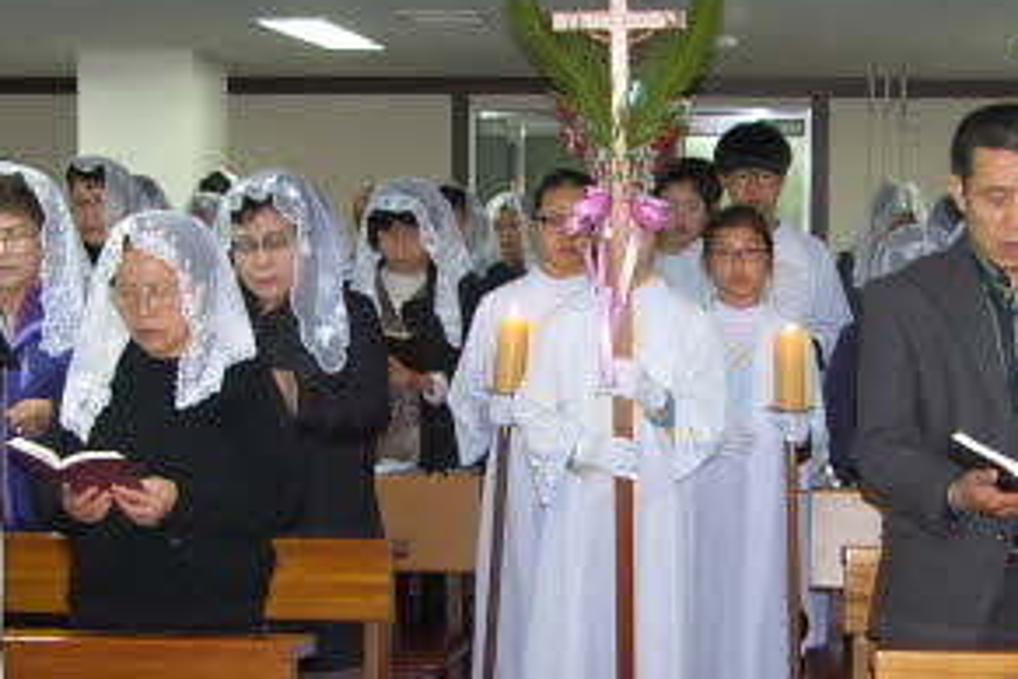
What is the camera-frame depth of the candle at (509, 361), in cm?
417.0
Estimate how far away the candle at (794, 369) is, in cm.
437.3
